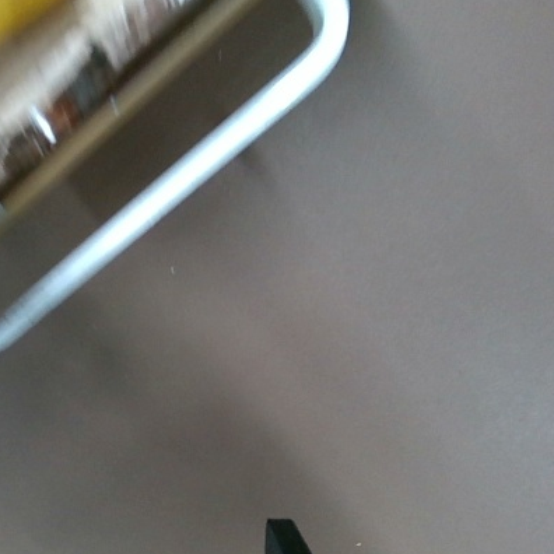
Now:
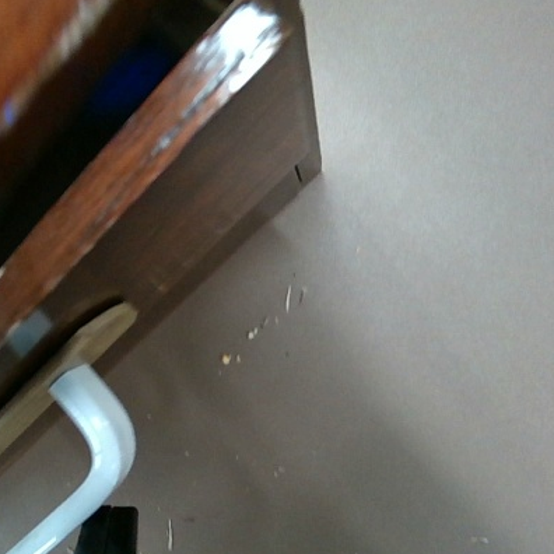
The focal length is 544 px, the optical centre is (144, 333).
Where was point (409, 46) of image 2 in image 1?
out of view
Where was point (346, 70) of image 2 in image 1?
out of view
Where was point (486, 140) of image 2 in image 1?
out of view
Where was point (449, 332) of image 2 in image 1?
out of view
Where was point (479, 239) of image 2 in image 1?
out of view
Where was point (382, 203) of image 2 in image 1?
out of view
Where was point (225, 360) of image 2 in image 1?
out of view
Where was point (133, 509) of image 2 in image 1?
on the gripper
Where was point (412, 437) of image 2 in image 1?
out of view
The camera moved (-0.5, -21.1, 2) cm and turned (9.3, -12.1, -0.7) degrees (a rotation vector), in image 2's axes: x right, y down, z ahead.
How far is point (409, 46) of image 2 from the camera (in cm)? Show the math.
Same point in image 1: out of view, so can't triangulate
Depth ≈ 23.8 cm
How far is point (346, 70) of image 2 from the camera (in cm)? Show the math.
Same point in image 1: out of view, so can't triangulate
Depth ≈ 24.8 cm
